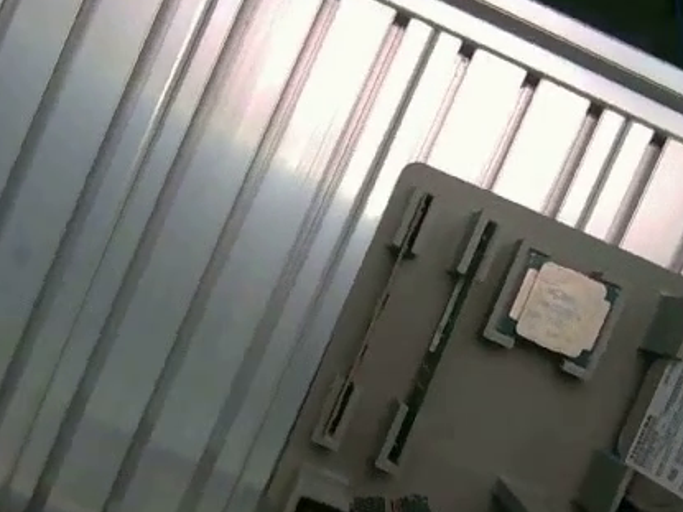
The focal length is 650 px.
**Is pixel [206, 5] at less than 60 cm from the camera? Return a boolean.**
True

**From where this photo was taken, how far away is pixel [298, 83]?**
37 cm

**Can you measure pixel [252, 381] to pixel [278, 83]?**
17 cm

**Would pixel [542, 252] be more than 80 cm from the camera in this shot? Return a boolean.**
False

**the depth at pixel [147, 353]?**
36 cm

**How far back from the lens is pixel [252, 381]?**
36 cm

